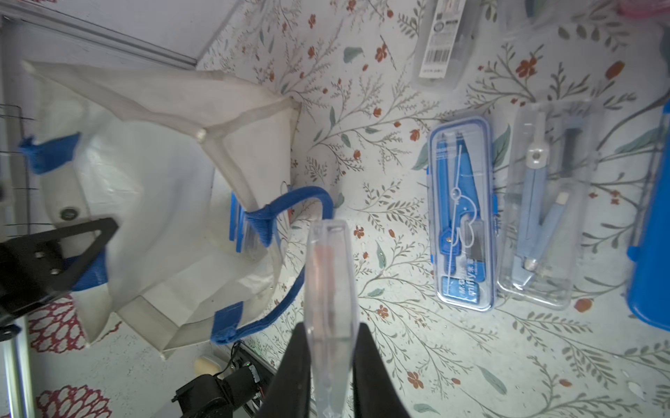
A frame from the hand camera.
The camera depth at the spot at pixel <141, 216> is 31cm.
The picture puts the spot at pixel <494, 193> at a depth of 21cm.
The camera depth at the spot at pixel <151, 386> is 66cm.
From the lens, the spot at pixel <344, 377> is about 8cm away.
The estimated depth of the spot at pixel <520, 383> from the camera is 20cm.
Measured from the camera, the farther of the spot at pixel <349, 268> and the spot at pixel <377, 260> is the spot at pixel <377, 260>.
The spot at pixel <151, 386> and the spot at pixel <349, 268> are 89cm apart.
